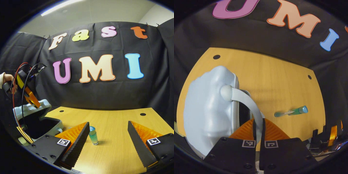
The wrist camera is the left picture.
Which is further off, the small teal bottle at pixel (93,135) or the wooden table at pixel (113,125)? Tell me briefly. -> I'd go with the wooden table.
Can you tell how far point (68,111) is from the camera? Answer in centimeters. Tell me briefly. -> Roughly 85.9 centimeters from the viewpoint.
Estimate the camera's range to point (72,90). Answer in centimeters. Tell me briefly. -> Depth: 88.4 centimeters.
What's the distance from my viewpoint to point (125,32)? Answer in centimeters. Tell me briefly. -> The depth is 68.5 centimeters.
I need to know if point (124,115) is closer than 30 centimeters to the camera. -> No
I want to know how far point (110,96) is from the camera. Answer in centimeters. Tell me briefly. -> Depth: 75.8 centimeters.
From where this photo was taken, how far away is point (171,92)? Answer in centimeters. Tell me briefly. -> That's 47.9 centimeters.
